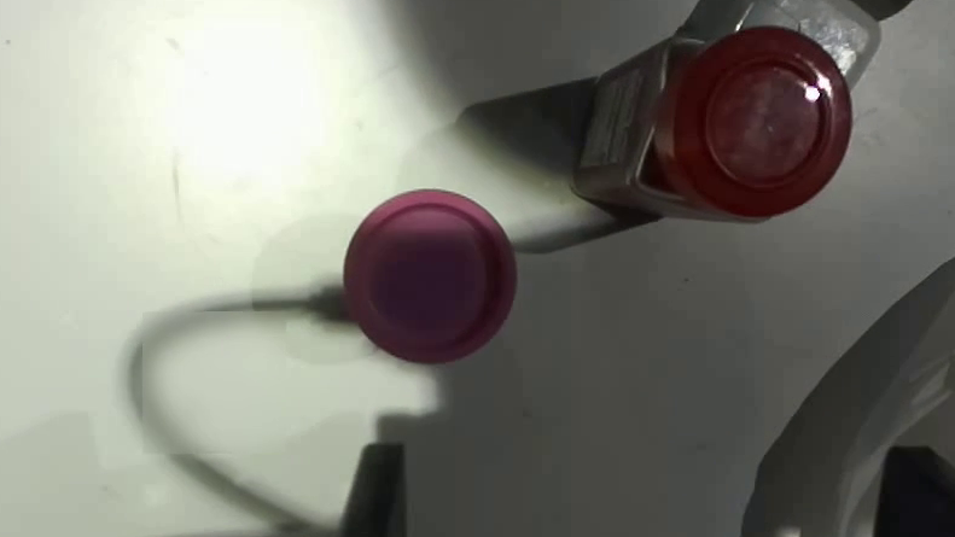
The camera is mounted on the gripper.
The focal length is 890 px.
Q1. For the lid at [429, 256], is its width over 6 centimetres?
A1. no

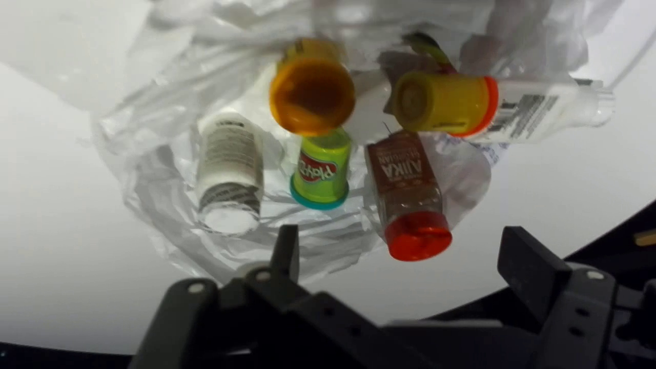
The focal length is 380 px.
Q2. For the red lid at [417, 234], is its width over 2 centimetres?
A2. yes

